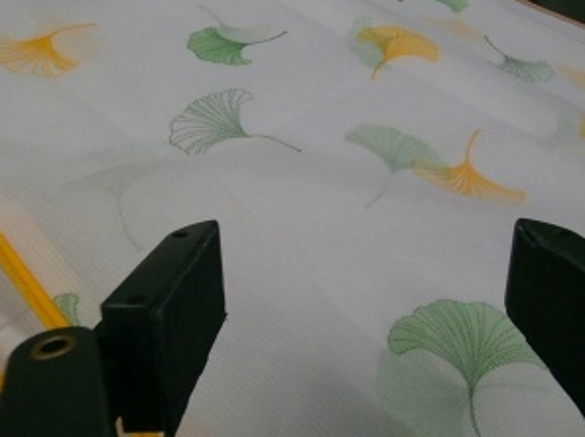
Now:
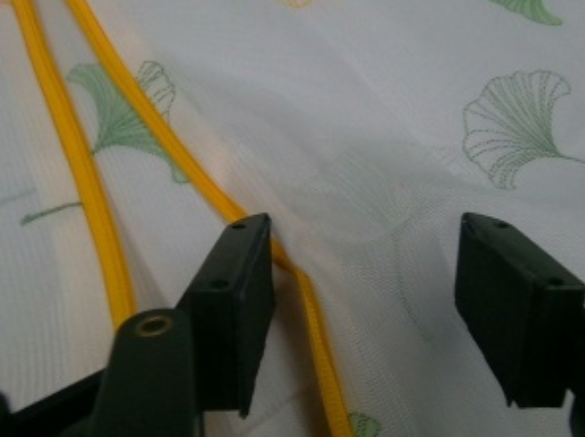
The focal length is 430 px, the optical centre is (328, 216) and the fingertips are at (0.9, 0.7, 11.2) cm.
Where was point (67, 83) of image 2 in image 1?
out of view
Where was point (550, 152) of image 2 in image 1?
[239, 134]
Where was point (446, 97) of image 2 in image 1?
[158, 114]
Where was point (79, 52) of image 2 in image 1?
out of view
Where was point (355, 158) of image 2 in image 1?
[89, 159]
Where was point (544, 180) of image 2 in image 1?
[230, 148]
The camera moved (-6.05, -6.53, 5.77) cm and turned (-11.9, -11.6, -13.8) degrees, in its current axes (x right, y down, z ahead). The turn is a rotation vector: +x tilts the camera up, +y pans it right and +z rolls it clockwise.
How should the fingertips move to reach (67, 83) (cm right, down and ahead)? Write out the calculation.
Same point in image 1: out of view, so can't triangulate
Estimated depth ≈ 13.2 cm
Right of the camera = (x − centre x) × depth ÷ focal length = (67 − 328) × 13.2 ÷ 430 = -8.0 cm
Down from the camera = (y − centre y) × depth ÷ focal length = (83 − 216) × 13.2 ÷ 430 = -4.1 cm
Offset = (right, down, depth) − fingertips = (-8.0, -4.1, 13.2) − (0.9, 0.7, 11.2) = (-8.9, -4.8, 2.0) cm
If I closed now, would that point be between the fingertips? no
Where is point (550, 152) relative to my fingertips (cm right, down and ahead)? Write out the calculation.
Same point in image 1: (239, 134)
Lens distortion: small
With the camera's turn undone = (239, 134) rotated by (11.9, 11.6, 13.8) degrees = (358, 29)
Disparity in x = 358 − 550 = -192 px
Pixels from centre = 358 − 328 = 30 px
Depth = (focal length × move right − pixels from centre × move ahead) ÷ disparity = (430 × (-6.05) − 30 × 5.77) ÷ (-192) = (-2601.5 − 173.1) ÷ (-192) = -2774.6 ÷ (-192) = 14.5 cm
Right of the camera = (x − centre x) × depth ÷ focal length = (550 − 328) × 14.5 ÷ 430 = 7.5 cm
Down from the camera = (y − centre y) × depth ÷ focal length = (152 − 216) × 14.5 ÷ 430 = -2.2 cm
Offset = (right, down, depth) − fingertips = (7.5, -2.2, 14.5) − (0.9, 0.7, 11.2) = (6.6, -2.9, 3.3) cm
If I closed now, would that point be between the fingertips? no
